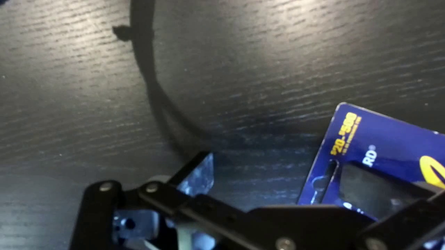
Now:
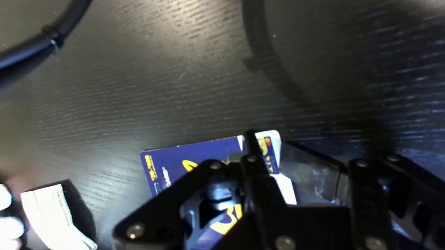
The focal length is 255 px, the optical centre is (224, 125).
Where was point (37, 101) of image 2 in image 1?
out of view
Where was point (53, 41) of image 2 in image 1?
out of view
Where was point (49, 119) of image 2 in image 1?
out of view
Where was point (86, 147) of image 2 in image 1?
[35, 163]
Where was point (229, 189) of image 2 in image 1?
moved
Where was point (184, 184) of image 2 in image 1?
on the gripper
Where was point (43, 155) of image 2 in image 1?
out of view
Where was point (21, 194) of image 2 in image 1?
out of view
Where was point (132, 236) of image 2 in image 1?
on the gripper
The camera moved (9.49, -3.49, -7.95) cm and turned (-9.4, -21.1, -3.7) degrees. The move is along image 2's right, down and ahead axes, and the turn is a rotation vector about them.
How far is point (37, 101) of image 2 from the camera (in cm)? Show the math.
Match in image 1: out of view, so can't triangulate
Estimated depth: about 29.3 cm
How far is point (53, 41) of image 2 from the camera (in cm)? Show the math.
Match in image 1: out of view, so can't triangulate
Estimated depth: about 24.4 cm
